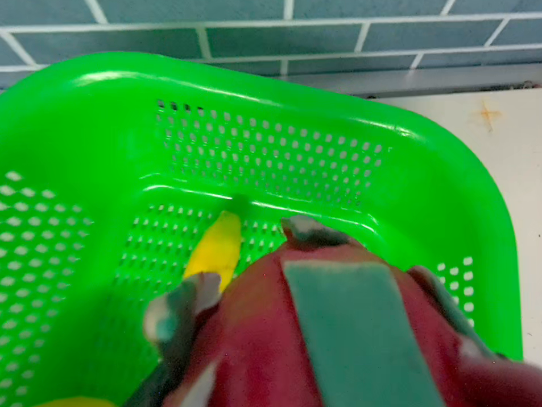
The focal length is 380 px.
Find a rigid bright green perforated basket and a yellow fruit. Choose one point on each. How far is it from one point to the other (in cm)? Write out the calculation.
Rigid bright green perforated basket: pixel (84, 185), depth ≈ 22.1 cm
Yellow fruit: pixel (216, 254), depth ≈ 24.0 cm
Gap in the image plane ≈ 8.3 cm
Depth gap = 24.0 - 22.1 = 1.9 cm
Total distance = √(gap in the image plane² + depth gap²) = √(8.3² + 1.9²) = 8.5 cm
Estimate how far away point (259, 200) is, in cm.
26.8
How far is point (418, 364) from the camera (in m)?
0.06
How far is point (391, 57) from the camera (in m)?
0.35
